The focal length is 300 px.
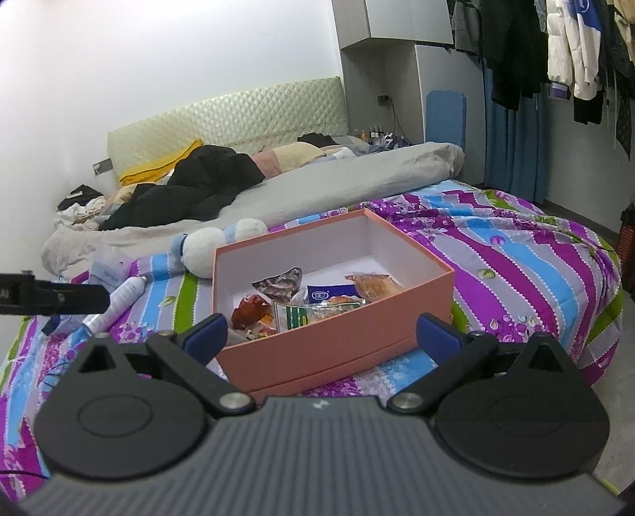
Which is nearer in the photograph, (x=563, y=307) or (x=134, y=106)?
(x=563, y=307)

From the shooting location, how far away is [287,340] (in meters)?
0.334

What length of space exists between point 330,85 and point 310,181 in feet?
4.595

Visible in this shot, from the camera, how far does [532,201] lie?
1992 mm

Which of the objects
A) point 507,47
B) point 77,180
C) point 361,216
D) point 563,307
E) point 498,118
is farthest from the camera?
point 498,118

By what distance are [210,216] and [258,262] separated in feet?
1.377

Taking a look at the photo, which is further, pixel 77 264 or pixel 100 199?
pixel 100 199

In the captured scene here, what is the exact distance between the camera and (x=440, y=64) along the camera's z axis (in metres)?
1.761

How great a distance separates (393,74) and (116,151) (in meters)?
2.189

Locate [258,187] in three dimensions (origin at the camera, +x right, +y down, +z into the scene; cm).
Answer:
(-25.2, -23.1, 113.0)

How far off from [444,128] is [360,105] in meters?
0.731

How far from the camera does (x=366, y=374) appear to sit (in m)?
0.382

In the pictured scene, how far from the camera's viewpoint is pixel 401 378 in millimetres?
356

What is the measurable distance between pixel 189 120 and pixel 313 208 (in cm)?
150.1

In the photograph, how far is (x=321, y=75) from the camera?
2037mm

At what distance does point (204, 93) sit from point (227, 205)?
135.4 cm

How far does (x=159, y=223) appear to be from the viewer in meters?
0.885

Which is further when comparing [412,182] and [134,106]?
[134,106]

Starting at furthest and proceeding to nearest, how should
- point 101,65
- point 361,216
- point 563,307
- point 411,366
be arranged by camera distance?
point 101,65
point 361,216
point 563,307
point 411,366

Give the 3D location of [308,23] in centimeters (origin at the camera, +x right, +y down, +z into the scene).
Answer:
(-10.6, -173.9, 182.6)

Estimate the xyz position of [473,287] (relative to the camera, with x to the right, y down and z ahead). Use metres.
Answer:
(0.286, 0.078, 0.503)

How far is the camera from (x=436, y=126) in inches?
71.68

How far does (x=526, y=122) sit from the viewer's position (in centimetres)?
176.1
